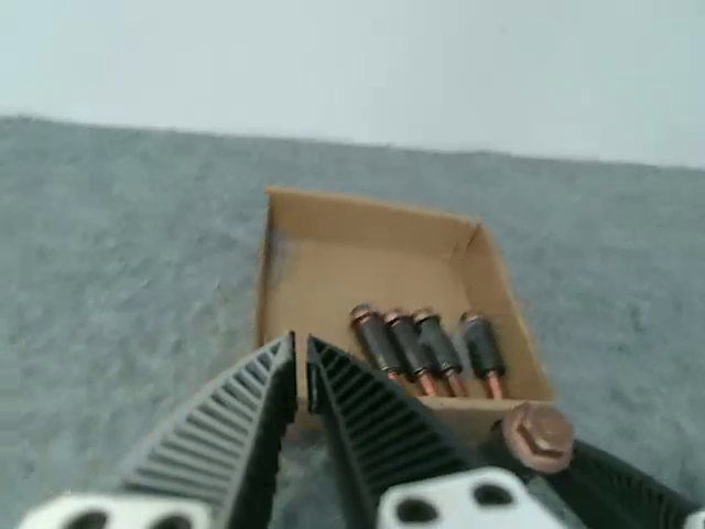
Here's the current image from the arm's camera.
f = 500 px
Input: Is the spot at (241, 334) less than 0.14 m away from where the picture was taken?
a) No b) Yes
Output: a
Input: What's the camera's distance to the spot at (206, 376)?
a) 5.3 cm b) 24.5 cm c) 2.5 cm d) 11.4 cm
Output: b
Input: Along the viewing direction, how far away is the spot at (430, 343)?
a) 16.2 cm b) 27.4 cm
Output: b
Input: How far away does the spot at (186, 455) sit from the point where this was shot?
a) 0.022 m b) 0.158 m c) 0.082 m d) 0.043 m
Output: c
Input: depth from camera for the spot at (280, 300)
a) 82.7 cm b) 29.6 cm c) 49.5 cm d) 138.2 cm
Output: b
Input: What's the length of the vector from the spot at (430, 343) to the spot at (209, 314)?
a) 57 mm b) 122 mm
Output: b
